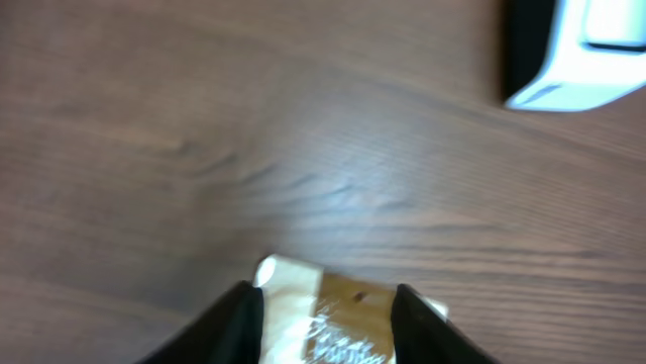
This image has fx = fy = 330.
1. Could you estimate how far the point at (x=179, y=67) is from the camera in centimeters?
Approx. 24.4 cm
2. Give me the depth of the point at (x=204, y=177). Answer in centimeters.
Approx. 24.3 cm
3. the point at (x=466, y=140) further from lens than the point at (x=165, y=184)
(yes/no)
Yes
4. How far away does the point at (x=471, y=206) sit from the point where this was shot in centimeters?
Approx. 27.8 cm
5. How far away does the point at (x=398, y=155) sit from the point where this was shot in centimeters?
Approx. 26.9 cm
